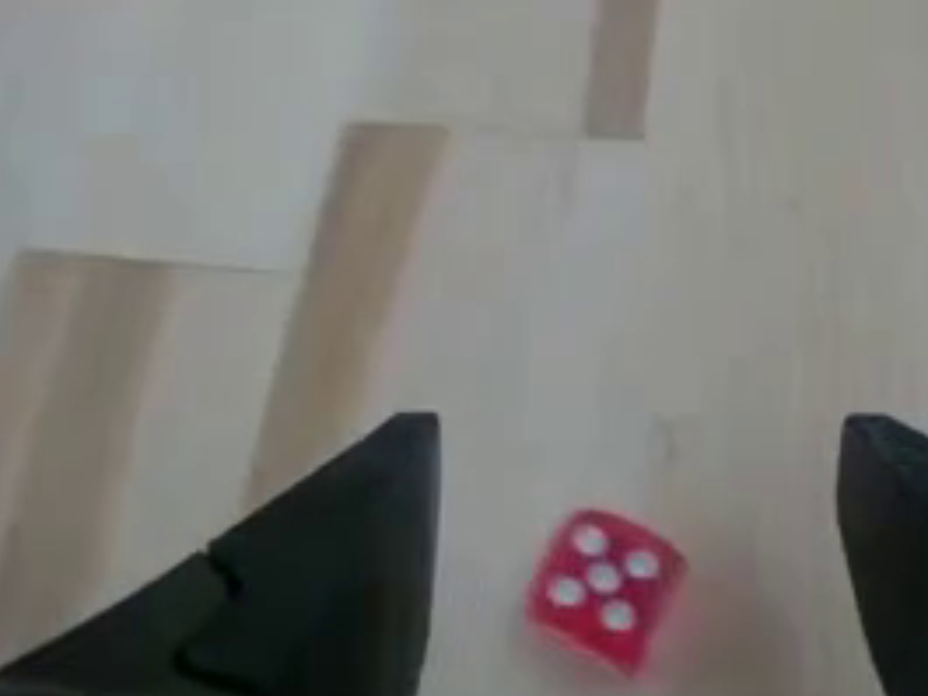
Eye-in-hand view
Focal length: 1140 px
the pink-red die grasp width (inches) = 0.6
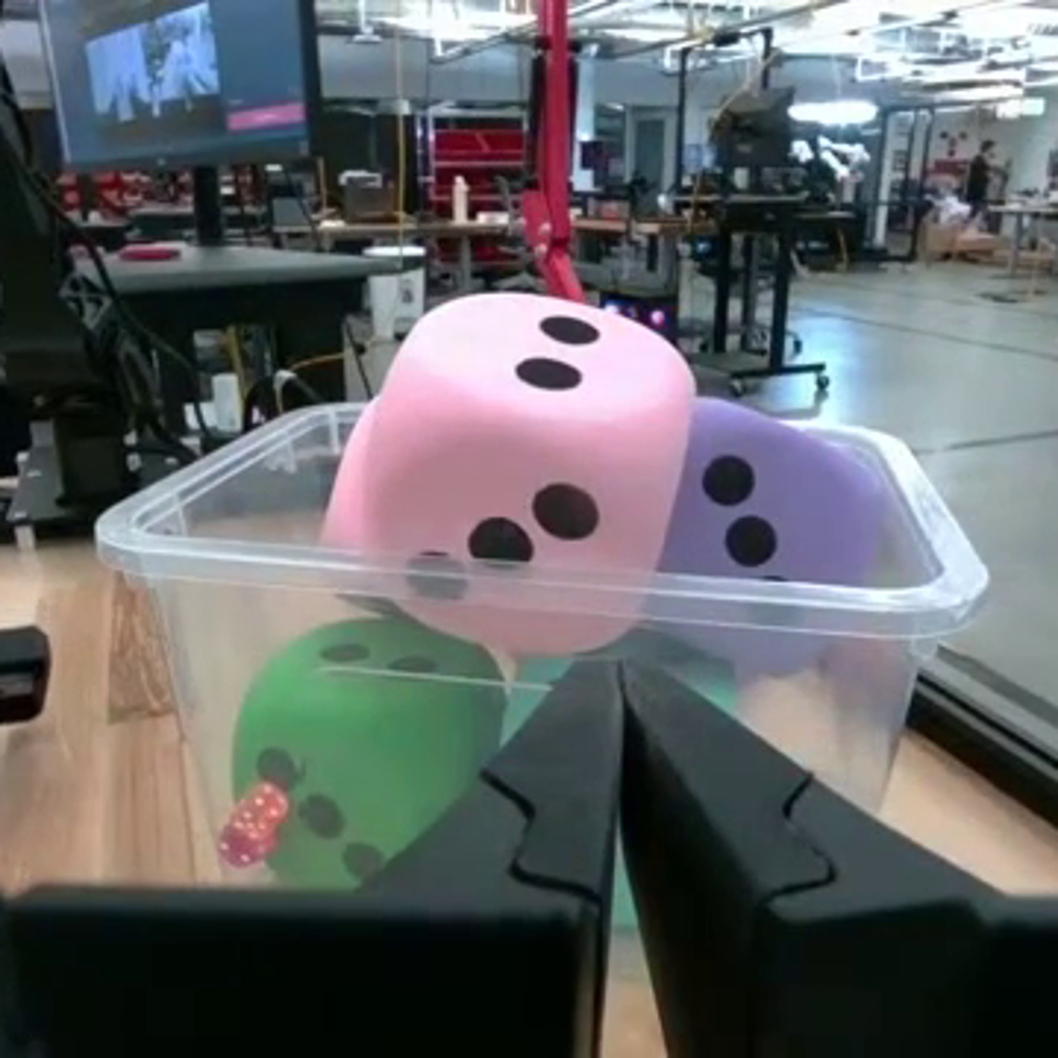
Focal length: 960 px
the pink die at [512, 459] grasp width (inches) = 3.3
